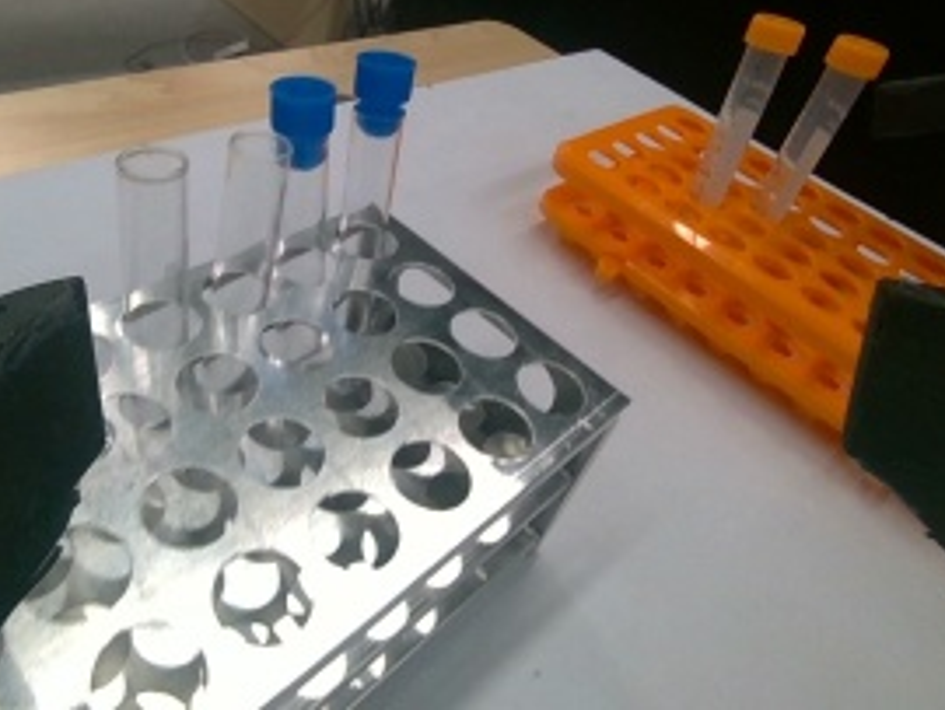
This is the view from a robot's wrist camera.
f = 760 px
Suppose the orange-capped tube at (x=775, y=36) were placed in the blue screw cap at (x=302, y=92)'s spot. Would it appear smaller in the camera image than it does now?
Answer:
no
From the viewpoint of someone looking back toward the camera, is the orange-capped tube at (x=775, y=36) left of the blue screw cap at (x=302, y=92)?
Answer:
yes
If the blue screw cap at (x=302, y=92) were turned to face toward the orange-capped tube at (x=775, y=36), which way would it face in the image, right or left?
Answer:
right
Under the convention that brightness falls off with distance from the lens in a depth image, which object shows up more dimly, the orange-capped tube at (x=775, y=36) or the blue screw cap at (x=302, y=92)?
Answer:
the orange-capped tube
